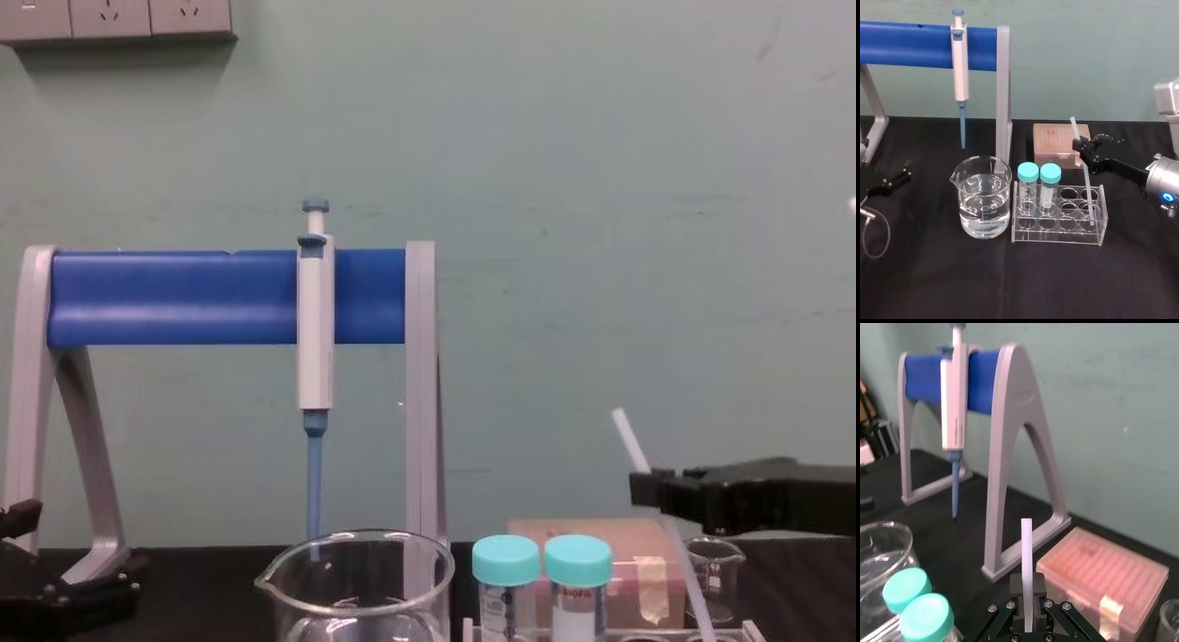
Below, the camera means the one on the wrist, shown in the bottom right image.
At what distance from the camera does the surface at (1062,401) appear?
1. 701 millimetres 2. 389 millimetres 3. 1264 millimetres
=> 1
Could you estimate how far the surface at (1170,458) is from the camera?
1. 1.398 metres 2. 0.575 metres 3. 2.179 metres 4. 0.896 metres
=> 2
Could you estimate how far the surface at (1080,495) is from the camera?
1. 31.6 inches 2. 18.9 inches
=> 1
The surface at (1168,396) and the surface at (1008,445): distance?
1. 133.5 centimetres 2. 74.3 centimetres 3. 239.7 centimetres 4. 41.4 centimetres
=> 4
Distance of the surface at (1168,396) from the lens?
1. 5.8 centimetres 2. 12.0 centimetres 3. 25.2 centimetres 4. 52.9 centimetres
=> 4
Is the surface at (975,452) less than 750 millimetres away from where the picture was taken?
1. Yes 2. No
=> 2
